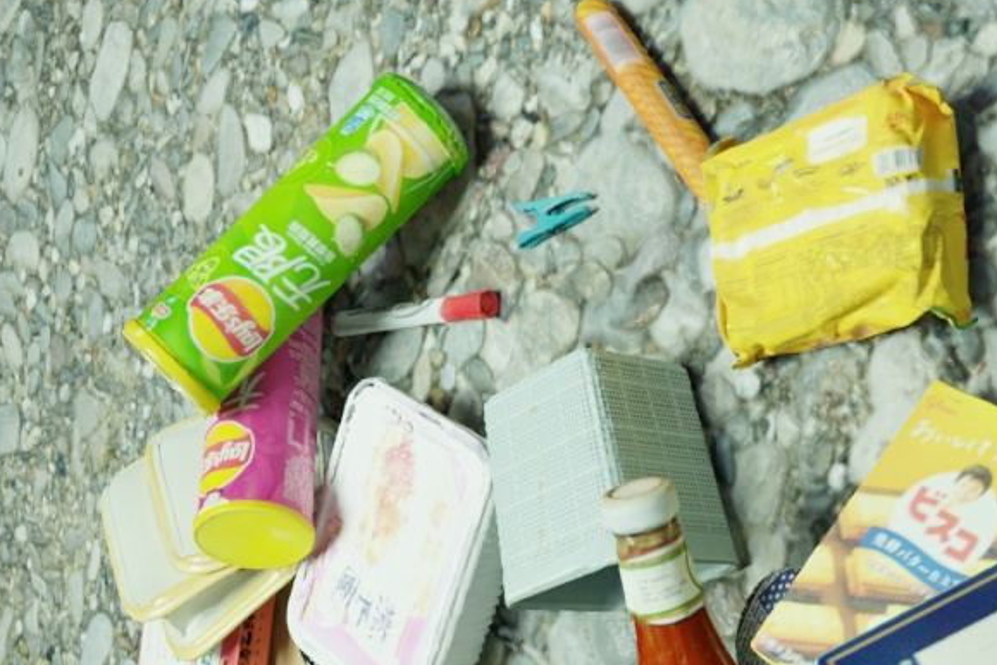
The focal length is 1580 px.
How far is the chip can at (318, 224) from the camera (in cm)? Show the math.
Edges: (163, 376), (442, 104)
True size across the view ≈ 22.3 cm
Size in the image = √((442 - 163)² + (376 - 104)²) = 390 px
Depth = focal length · true size / size in the image = 1580 · 22.3 / 390 = 90.3 cm
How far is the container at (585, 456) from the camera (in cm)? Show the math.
Edges: (593, 347), (593, 611)
True size across the view ≈ 13.1 cm
Size in the image = 611 - 347 = 264 px
Depth = focal length · true size / size in the image = 1580 · 13.1 / 264 = 78.4 cm
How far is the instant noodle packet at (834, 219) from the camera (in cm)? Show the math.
Edges: (711, 243), (963, 196)
True size across the view ≈ 11.4 cm
Size in the image = √((963 - 711)² + (243 - 196)²) = 256 px
Depth = focal length · true size / size in the image = 1580 · 11.4 / 256 = 70.4 cm
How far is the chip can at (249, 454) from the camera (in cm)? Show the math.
Edges: (304, 322), (294, 566)
True size across the view ≈ 14.9 cm
Size in the image = √((304 - 294)² + (566 - 322)²) = 244 px
Depth = focal length · true size / size in the image = 1580 · 14.9 / 244 = 96.5 cm
